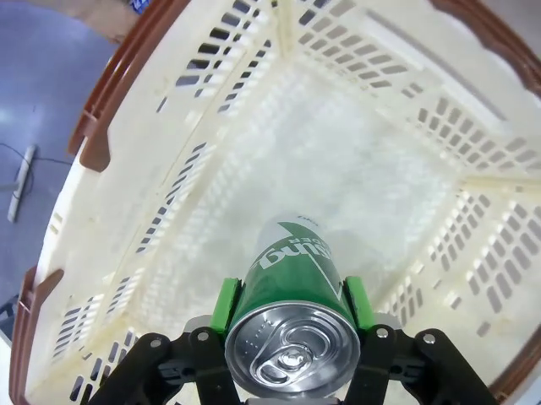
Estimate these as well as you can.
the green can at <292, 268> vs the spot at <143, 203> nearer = green can at <292, 268>
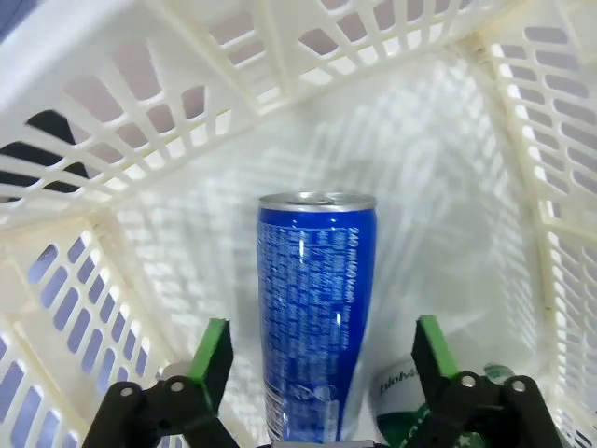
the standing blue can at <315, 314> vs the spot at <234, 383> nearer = standing blue can at <315, 314>
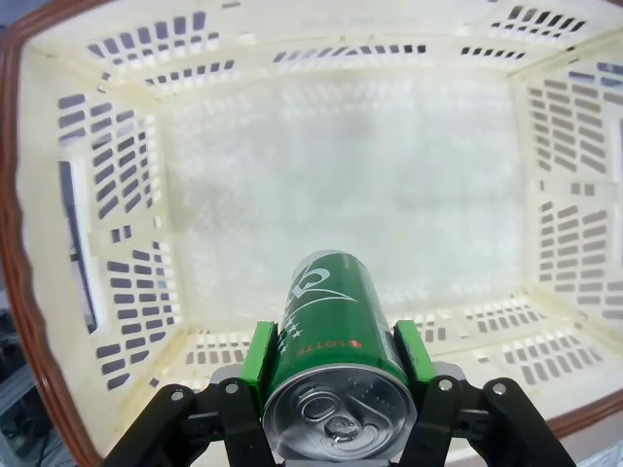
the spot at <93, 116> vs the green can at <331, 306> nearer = green can at <331, 306>
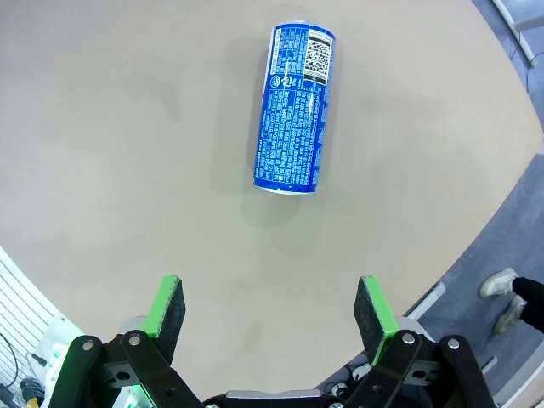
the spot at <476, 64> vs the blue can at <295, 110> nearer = blue can at <295, 110>
